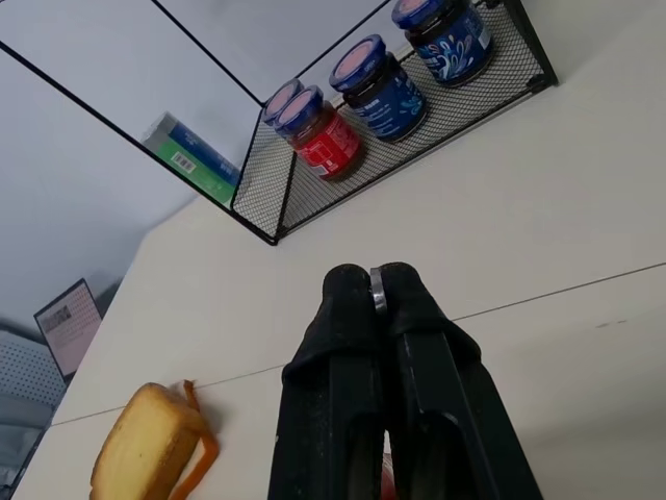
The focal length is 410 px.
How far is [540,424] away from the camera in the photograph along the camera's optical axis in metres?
0.184

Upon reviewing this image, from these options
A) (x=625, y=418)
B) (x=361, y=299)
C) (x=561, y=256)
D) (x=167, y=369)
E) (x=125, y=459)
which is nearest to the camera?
(x=361, y=299)

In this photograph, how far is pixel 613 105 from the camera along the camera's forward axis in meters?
0.249

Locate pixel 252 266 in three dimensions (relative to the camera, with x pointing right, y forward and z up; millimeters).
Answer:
(-86, 453, -16)

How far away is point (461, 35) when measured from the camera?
0.332m

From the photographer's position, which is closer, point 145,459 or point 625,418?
point 625,418

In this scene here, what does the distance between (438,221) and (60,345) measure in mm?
1242

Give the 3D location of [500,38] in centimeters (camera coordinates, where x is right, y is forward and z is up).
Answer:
(15.2, 36.8, 19.2)

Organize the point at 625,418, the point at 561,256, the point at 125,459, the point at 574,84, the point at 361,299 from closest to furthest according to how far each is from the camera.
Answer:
the point at 361,299 < the point at 625,418 < the point at 561,256 < the point at 574,84 < the point at 125,459

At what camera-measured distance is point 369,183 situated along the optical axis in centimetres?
38.0

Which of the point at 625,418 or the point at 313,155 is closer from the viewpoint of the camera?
the point at 625,418

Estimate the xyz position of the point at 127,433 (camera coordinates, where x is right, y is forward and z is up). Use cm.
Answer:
(-18.7, 37.6, -16.8)

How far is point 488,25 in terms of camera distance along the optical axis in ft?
1.281

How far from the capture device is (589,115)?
25.8cm

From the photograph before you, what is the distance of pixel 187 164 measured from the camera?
1.754 ft

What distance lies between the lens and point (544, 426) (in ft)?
0.598

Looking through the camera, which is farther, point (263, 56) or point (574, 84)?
point (263, 56)

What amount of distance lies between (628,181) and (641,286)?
64 millimetres

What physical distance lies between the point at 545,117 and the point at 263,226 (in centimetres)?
29.4

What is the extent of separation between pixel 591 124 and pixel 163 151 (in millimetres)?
458

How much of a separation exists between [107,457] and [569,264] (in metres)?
0.413

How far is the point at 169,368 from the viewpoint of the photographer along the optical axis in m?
0.458

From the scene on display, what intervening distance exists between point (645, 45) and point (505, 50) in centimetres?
11.5
